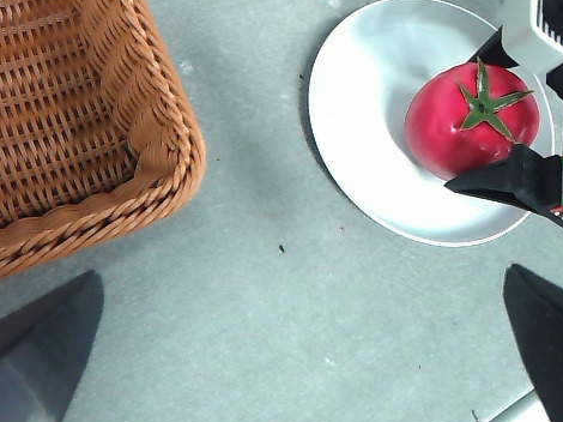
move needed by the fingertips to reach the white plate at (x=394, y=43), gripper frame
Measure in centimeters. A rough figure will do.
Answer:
That's 7 cm right, 0 cm up and 31 cm forward.
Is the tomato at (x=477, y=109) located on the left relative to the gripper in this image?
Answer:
No
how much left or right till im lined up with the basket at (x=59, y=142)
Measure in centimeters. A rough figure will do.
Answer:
For the basket at (x=59, y=142): 15 cm left.
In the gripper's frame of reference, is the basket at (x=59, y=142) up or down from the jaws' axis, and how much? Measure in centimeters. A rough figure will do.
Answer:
The up/down move of the end effector in its own frame that lines it up with the basket at (x=59, y=142) is 4 cm down.
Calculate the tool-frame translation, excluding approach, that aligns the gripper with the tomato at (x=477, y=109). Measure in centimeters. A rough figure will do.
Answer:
The alignment correction needed for the tomato at (x=477, y=109) in the end effector's frame is 10 cm right and 2 cm down.
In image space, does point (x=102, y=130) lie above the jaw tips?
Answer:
Yes.
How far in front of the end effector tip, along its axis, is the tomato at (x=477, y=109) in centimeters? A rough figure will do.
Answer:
22 cm along the approach axis.
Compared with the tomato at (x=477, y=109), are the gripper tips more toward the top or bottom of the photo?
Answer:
The gripper tips are nearer the bottom of the photo than the tomato at (x=477, y=109).
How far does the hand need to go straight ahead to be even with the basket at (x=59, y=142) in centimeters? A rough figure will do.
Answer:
20 cm more.
